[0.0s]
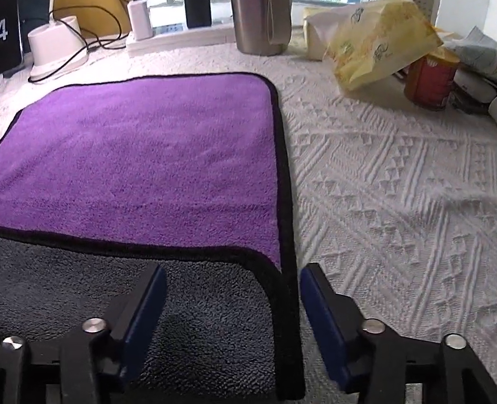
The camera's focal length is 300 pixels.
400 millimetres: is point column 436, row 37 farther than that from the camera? No
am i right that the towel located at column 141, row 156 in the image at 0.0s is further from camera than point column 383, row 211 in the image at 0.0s Yes
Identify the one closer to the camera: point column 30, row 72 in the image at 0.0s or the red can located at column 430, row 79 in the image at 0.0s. The red can located at column 430, row 79 in the image at 0.0s
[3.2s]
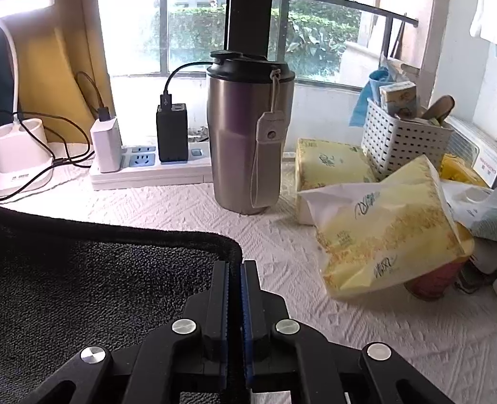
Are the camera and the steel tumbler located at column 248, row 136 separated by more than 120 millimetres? Yes
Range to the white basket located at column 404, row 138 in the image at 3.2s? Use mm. Approx. 308 millimetres
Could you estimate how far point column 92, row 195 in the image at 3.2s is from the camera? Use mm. Approx. 334 millimetres
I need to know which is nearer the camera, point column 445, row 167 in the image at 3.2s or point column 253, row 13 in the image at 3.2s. Point column 445, row 167 in the image at 3.2s
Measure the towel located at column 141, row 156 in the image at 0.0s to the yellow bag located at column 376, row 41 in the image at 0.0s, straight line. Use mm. Approx. 227 millimetres
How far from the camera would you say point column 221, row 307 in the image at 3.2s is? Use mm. Approx. 90 millimetres
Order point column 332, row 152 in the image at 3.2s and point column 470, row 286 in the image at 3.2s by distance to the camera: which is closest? Point column 470, row 286 in the image at 3.2s
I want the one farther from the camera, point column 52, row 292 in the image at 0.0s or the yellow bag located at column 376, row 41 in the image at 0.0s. The yellow bag located at column 376, row 41 in the image at 0.0s
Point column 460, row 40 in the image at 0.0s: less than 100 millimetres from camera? No
